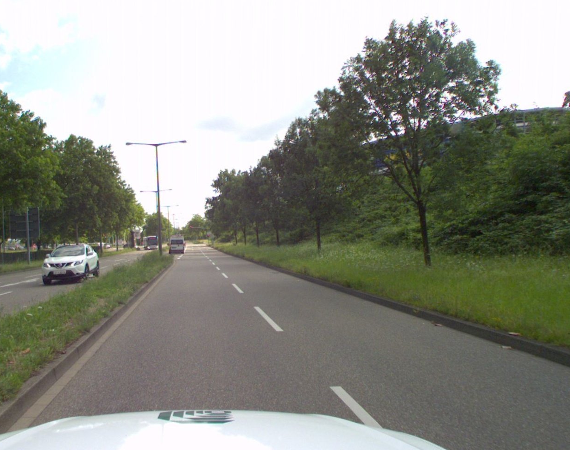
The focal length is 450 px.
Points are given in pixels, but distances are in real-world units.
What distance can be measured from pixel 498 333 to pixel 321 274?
10.1m

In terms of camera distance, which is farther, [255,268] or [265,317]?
[255,268]

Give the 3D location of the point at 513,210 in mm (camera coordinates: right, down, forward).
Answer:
(9212, -565, 21624)

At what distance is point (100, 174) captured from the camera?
5119 cm

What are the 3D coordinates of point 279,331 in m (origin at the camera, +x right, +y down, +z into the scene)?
(-0.18, 1.79, 7.74)

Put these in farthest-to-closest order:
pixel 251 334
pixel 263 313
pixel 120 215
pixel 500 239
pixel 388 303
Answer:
pixel 120 215, pixel 500 239, pixel 388 303, pixel 263 313, pixel 251 334

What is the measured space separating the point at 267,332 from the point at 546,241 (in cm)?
1220

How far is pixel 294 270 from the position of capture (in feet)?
69.1

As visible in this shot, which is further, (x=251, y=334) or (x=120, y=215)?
(x=120, y=215)

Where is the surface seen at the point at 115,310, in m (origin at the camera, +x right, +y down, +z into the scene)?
(-3.44, 1.69, 8.45)

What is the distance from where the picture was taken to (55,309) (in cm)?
673

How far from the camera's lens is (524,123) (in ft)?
92.4

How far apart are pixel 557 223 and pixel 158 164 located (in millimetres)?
29841

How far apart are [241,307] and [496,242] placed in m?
11.6

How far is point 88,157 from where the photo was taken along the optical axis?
52520 mm

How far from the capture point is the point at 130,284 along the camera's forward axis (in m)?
13.7

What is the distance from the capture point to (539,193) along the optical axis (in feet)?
67.8

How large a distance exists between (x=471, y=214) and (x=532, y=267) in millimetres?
8696

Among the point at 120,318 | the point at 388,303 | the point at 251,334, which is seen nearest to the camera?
the point at 251,334

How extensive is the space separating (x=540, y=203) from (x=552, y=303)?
512 inches

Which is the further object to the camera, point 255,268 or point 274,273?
point 255,268

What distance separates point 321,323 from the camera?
856 centimetres

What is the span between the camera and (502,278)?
11.0 meters
